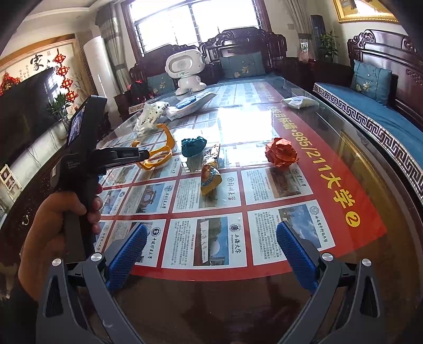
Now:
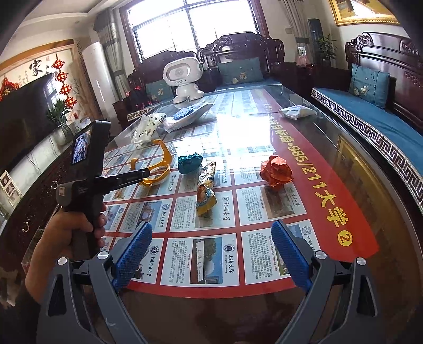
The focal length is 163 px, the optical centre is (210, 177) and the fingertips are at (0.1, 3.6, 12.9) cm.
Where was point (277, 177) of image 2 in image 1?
[282, 157]
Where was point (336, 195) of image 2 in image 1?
[341, 177]
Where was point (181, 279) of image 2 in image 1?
[184, 260]
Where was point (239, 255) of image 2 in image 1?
[246, 234]
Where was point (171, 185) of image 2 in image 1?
[174, 168]
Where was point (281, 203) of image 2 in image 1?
[287, 184]
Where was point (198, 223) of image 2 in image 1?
[202, 203]
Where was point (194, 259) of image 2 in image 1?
[199, 239]
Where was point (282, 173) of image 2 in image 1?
[287, 154]
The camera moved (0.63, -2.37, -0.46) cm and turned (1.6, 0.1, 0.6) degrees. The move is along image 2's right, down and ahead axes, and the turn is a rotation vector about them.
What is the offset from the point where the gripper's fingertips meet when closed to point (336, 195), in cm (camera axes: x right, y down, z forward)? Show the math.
In image 1: (341, 177)
Lens distortion: too large to triangulate
Estimated depth ≈ 19.9 cm
Right of the camera ≈ 19.9 cm
Down from the camera ≈ 2.8 cm
Offset = (right, down, depth) − fingertips = (19.9, 2.8, 19.9) − (0.1, 3.6, 12.9) = (19.8, -0.8, 7.0) cm
Between the fingers? no
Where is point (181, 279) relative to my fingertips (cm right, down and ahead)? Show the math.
In image 1: (184, 260)
Lens distortion: too large to triangulate
Estimated depth ≈ 16.6 cm
Right of the camera ≈ -3.5 cm
Down from the camera ≈ 12.2 cm
Offset = (right, down, depth) − fingertips = (-3.5, 12.2, 16.6) − (0.1, 3.6, 12.9) = (-3.6, 8.6, 3.7) cm
Between the fingers? no
